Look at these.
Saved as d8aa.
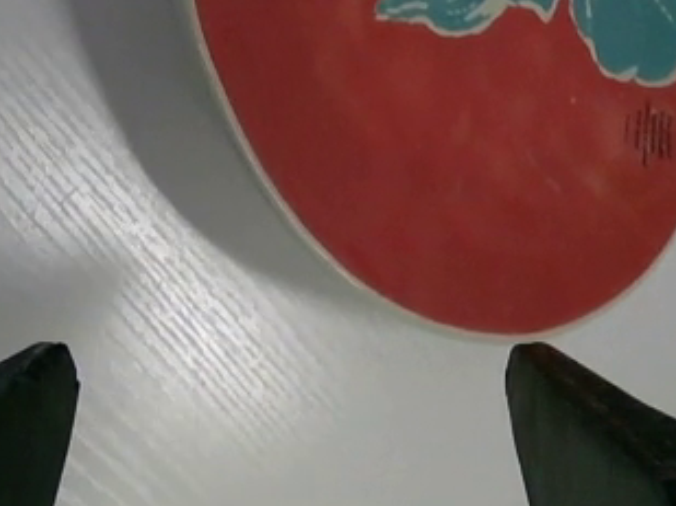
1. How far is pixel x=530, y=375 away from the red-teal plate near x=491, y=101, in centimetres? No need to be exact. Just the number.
11
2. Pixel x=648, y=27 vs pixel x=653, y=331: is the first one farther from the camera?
No
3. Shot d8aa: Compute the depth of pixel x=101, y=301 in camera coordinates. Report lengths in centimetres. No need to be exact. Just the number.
18
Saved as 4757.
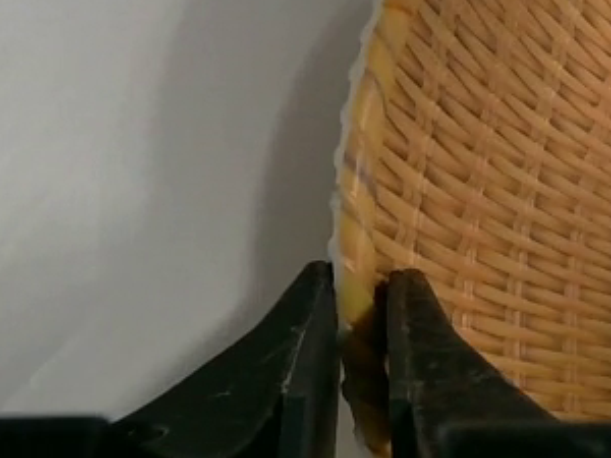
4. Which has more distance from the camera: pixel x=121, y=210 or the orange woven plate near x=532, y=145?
orange woven plate near x=532, y=145
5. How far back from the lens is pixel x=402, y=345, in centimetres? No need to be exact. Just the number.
10
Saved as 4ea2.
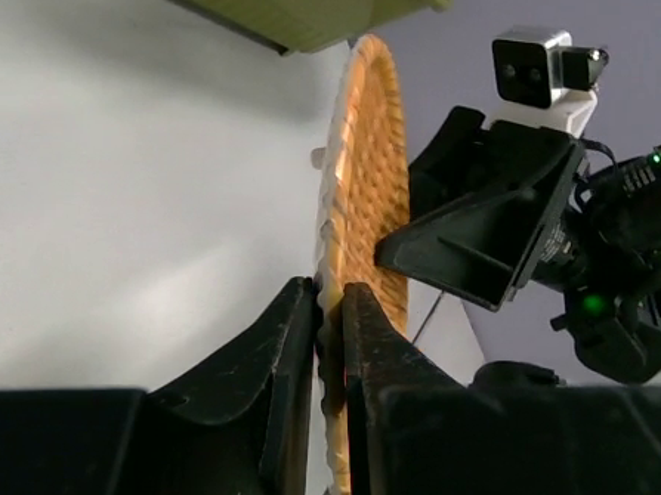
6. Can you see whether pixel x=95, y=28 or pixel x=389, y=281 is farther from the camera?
pixel x=95, y=28
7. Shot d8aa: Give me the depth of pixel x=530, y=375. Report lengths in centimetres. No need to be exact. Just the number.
14
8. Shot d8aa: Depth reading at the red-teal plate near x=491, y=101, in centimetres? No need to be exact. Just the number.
23
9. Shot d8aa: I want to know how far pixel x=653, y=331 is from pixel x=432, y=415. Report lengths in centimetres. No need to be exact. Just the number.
11
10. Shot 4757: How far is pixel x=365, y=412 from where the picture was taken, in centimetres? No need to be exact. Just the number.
12
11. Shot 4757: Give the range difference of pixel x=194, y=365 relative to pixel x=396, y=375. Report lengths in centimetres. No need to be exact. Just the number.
6
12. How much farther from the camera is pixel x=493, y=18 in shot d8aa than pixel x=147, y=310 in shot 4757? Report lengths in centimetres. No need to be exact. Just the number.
8
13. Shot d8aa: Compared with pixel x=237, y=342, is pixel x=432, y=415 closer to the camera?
No
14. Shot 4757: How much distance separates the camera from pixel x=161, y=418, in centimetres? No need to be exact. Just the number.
8
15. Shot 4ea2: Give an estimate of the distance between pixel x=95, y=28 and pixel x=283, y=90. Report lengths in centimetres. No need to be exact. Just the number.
22
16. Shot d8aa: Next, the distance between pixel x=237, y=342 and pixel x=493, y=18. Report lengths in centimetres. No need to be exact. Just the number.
11
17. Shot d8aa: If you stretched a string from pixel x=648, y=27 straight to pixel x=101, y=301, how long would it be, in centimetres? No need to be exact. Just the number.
18
